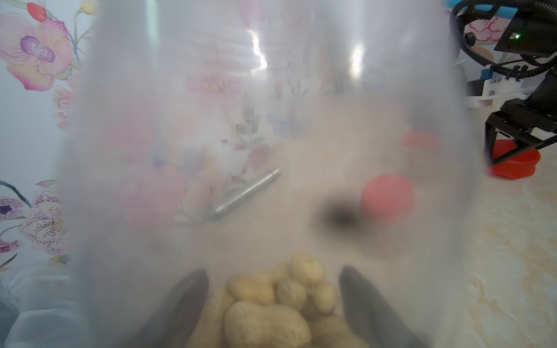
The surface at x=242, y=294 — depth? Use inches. 3.0
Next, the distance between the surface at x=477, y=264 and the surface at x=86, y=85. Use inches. 25.7
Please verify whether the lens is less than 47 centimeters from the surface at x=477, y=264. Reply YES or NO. YES
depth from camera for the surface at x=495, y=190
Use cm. 33.4
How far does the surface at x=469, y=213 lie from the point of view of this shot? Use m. 0.325
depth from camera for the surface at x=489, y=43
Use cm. 49.2
